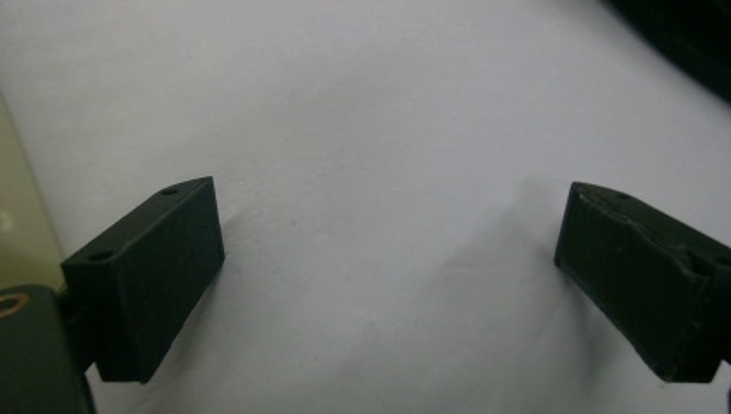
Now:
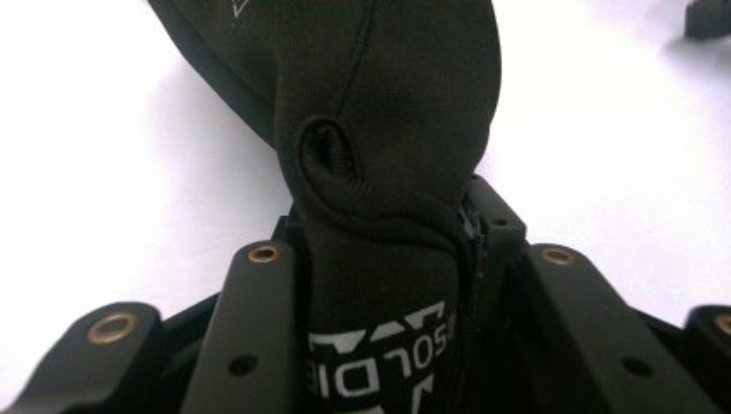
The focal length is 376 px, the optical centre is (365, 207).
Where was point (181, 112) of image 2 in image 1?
out of view
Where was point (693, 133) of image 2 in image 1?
out of view
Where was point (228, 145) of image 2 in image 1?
out of view
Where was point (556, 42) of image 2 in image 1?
out of view
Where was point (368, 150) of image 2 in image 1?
out of view
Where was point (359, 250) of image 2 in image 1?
out of view
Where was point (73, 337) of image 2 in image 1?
on the gripper
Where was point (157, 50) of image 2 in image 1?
out of view
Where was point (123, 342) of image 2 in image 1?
on the gripper
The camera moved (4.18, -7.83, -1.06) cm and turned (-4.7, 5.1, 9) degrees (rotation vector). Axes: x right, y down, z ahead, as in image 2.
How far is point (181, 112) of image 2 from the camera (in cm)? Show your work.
In image 1: out of view, so can't triangulate
Depth by eye: about 15.3 cm
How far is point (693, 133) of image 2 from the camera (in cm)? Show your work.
In image 1: out of view, so can't triangulate
Depth by eye: about 16.0 cm
